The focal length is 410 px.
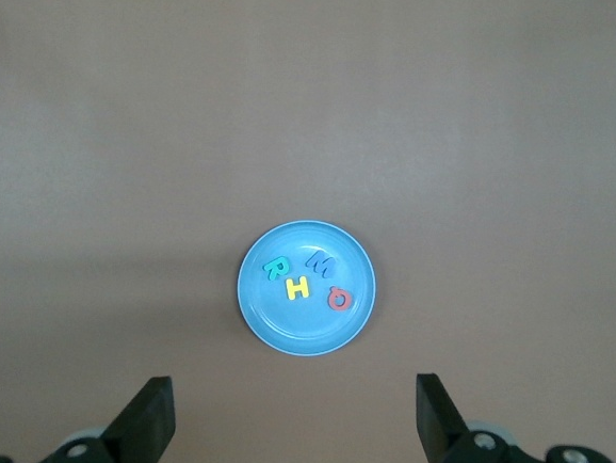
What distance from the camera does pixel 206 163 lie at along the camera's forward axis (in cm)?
60.6

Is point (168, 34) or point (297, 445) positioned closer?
point (168, 34)

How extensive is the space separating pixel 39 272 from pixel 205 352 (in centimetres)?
26.8

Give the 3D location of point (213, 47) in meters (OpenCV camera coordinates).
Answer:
(-0.135, -0.265, 0.595)

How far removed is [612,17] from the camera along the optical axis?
0.592 metres

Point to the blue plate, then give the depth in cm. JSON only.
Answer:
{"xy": [301, 330], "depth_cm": 61.8}

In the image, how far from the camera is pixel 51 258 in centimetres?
61.4

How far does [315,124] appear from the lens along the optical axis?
1.977 ft

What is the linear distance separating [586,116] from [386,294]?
1.329 ft

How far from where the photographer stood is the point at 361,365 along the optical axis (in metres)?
0.627

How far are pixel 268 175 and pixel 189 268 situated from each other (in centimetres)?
18.0

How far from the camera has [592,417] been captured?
0.634 meters

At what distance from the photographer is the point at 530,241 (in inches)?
24.20

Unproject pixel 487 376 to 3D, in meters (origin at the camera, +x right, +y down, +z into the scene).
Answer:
(0.279, 0.225, 0.629)

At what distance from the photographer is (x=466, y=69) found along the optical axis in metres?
0.598

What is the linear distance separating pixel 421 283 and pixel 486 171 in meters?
0.194
